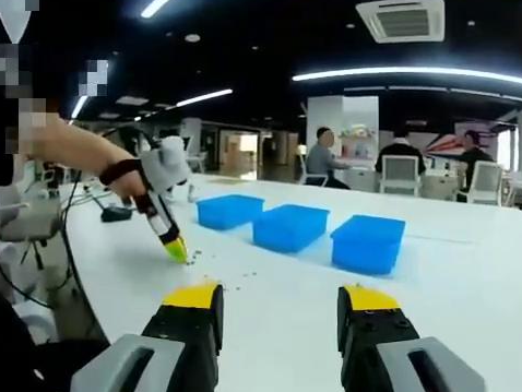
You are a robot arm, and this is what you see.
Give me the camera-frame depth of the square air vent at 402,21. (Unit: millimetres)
The camera is 1533 millimetres from the square air vent at 402,21.

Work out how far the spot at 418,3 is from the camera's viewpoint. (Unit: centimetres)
116.0 centimetres, roughly.

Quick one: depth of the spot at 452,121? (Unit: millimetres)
Estimated at 3362 millimetres.

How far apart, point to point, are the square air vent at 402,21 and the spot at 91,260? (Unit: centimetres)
That's roughly 287.5 centimetres.

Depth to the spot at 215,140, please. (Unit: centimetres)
468.2 centimetres.

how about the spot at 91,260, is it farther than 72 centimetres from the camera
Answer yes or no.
No

